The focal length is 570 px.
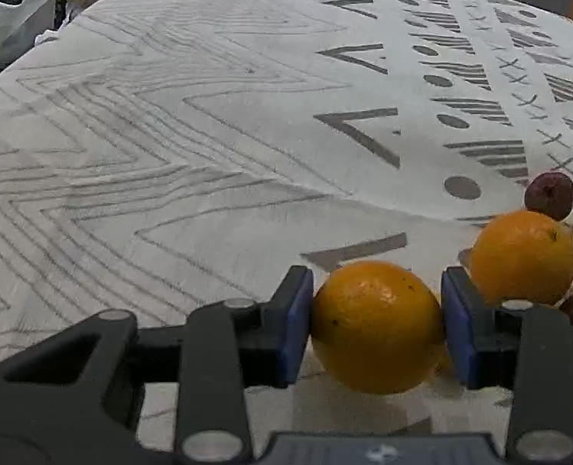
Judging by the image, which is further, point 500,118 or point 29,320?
point 500,118

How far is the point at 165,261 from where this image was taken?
0.649 feet

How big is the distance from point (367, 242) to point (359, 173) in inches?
1.65

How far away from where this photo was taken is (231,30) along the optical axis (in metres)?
0.335

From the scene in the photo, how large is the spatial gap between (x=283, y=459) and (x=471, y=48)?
0.373 metres

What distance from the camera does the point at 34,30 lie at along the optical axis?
145.7 centimetres

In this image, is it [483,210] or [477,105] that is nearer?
[483,210]

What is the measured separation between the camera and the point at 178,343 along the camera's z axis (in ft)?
0.335

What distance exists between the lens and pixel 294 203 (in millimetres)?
232

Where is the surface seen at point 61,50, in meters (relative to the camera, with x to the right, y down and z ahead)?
(-0.126, -0.094, 0.283)

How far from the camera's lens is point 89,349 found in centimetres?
9.6

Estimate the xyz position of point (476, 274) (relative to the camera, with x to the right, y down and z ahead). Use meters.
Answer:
(0.070, 0.017, 0.203)

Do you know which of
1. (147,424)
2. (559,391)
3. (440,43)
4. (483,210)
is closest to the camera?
(559,391)

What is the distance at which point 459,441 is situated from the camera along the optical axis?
63mm

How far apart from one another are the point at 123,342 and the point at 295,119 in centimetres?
19.2

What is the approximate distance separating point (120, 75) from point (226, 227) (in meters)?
0.115

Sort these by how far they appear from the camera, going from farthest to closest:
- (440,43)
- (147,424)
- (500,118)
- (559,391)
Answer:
(440,43)
(500,118)
(147,424)
(559,391)

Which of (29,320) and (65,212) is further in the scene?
(65,212)

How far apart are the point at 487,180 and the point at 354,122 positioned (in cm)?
7.2

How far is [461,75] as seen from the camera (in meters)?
0.341

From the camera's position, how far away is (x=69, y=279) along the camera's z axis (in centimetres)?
18.4

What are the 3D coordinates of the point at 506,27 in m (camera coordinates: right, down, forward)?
(0.185, -0.172, 0.434)

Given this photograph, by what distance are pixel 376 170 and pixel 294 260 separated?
0.072 m
